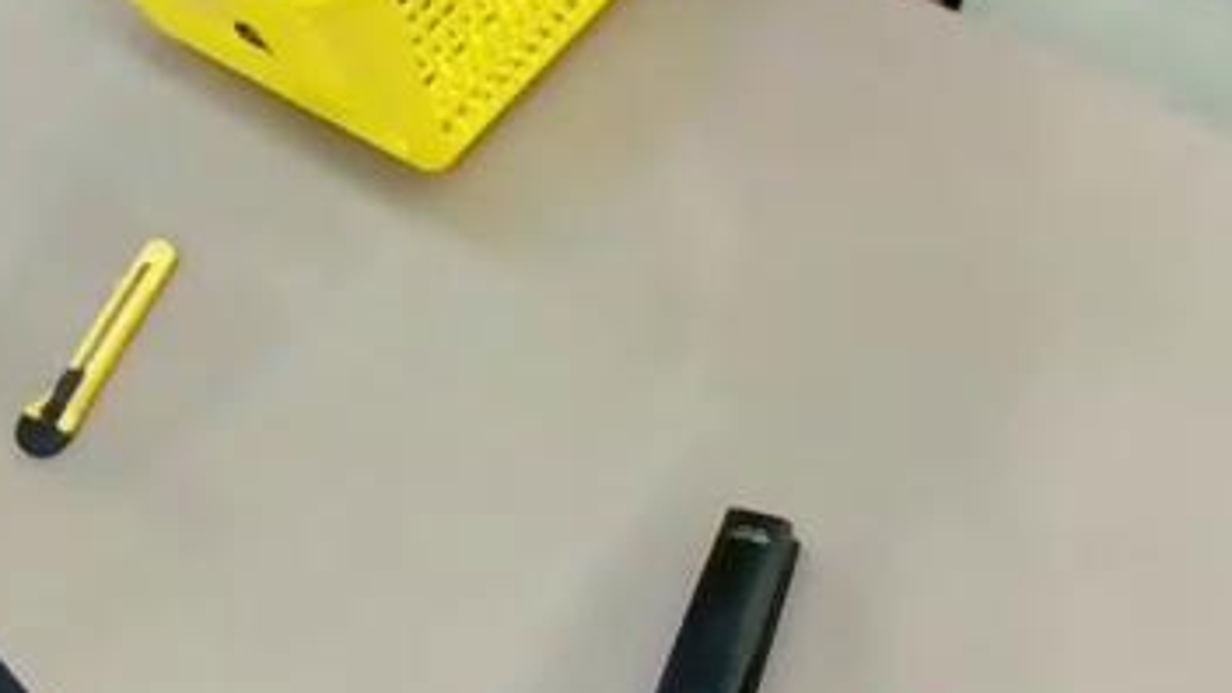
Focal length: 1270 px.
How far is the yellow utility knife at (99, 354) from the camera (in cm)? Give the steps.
True span ≈ 14.4 cm
Opposite edges: (26, 454), (176, 251)
Span in the image = √((176 − 26)² + (454 − 251)²) = 252 px
Distance = focal length × true span / span in the image = 1270 × 14.4 / 252 = 72.6 cm
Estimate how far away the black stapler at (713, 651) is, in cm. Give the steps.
True span ≈ 3.8 cm
Opposite edges: (676, 639), (765, 669)
Span in the image = √((765 − 676)² + (669 − 639)²) = 94 px
Distance = focal length × true span / span in the image = 1270 × 3.8 / 94 = 51.3 cm
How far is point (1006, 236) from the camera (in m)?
0.589
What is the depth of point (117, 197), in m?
0.760
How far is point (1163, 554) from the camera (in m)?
0.496
